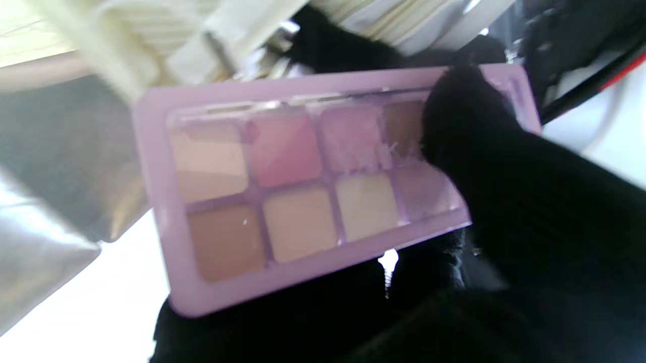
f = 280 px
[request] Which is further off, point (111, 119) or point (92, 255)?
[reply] point (111, 119)
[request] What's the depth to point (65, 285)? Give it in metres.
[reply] 0.284 meters
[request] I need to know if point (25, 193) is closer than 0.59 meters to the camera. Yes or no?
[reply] yes
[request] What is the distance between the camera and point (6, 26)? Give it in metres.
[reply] 0.236 meters
